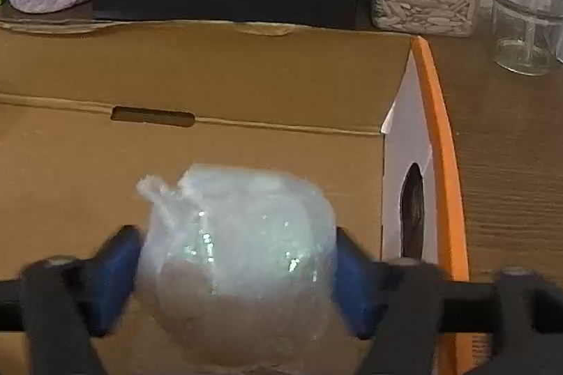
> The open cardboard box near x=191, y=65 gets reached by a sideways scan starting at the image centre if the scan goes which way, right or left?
Left.
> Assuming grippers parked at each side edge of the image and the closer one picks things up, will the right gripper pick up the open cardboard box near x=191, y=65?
No.
